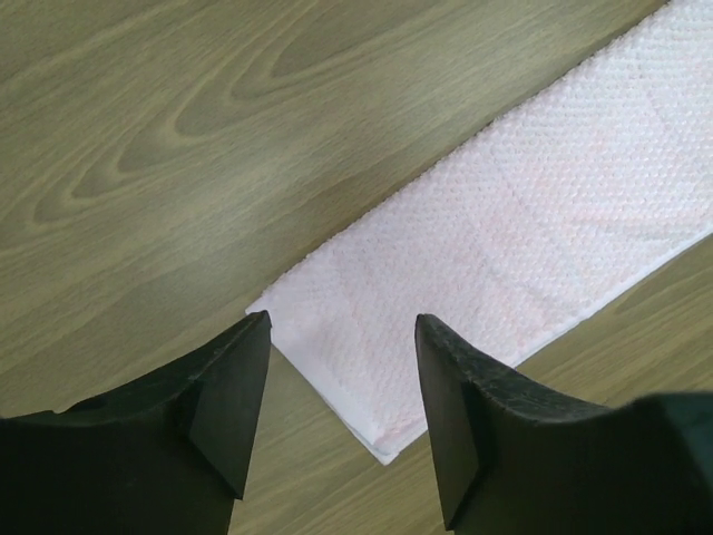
Prompt: what's the side-to-side gap from the fingers to the towel at [583, 190]
A. left: 13.1 centimetres
B. right: 13.1 centimetres
Response: B. right: 13.1 centimetres

Prompt: Along the tool's pointing axis, how far past the tip is the towel at [583, 190]?
A. 10.6 centimetres
B. 6.1 centimetres
Response: A. 10.6 centimetres

